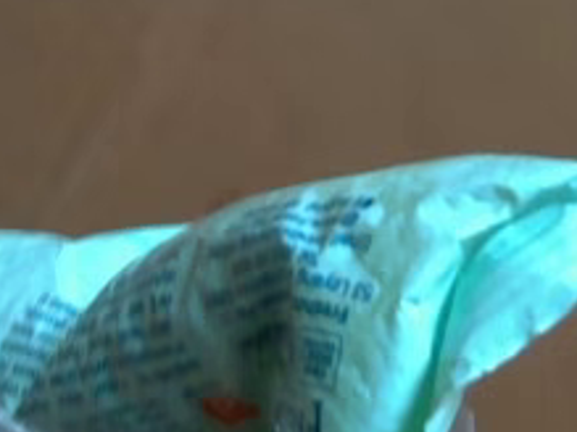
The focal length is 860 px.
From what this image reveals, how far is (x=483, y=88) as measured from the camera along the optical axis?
237mm

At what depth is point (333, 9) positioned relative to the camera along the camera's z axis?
23.4 cm

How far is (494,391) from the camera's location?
0.947 feet

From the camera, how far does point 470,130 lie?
0.801 ft

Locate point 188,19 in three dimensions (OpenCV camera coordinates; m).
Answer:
(-0.027, -0.055, 0.243)

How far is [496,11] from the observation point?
0.226 metres

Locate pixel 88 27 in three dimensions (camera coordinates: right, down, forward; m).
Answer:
(-0.057, -0.054, 0.249)

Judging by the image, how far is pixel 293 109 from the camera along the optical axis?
25.1 centimetres

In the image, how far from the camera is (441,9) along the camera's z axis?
22.9 centimetres

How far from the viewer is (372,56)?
0.784 feet

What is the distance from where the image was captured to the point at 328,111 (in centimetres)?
24.9
